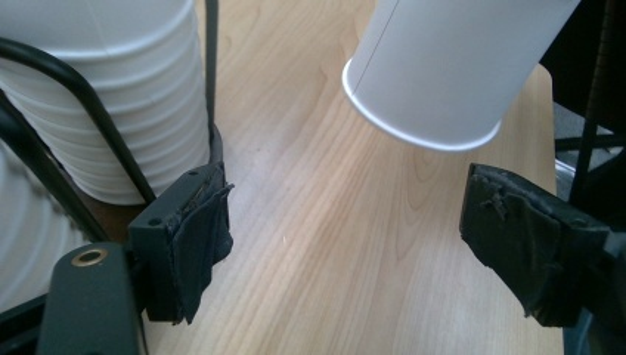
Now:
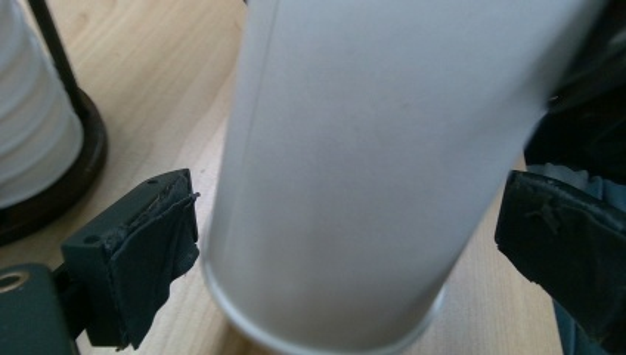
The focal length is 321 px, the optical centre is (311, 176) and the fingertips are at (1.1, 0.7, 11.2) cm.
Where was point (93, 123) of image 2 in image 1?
[215, 142]
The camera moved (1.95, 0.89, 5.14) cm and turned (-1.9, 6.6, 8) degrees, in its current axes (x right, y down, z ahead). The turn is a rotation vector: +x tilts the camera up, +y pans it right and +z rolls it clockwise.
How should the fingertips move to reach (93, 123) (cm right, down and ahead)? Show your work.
Same point in image 1: (215, 142)
Lens distortion: small
With the camera's turn undone = (215, 142) rotated by (1.9, -6.6, -8) degrees = (168, 147)
Disparity in x = 168 - 93 = 75 px
Pixels from centre = 168 - 311 = -143 px
Depth = (focal length * move right - pixels from centre * move ahead) / disparity = (321 * 1.95 - (-143) * 5.14) / 75 = (625.95 - (-735.02)) / 75 = 1360.97 / 75 = 18.1 cm
Right of the camera = (x - centre x) * depth / focal length = (93 - 311) * 18.1 / 321 = -12.3 cm
Down from the camera = (y - centre y) * depth / focal length = (123 - 176) * 18.1 / 321 = -3.0 cm
Offset = (right, down, depth) - fingertips = (-12.3, -3.0, 18.1) - (1.1, 0.7, 11.2) = (-13.4, -3.7, 6.9) cm
Between the fingers? no
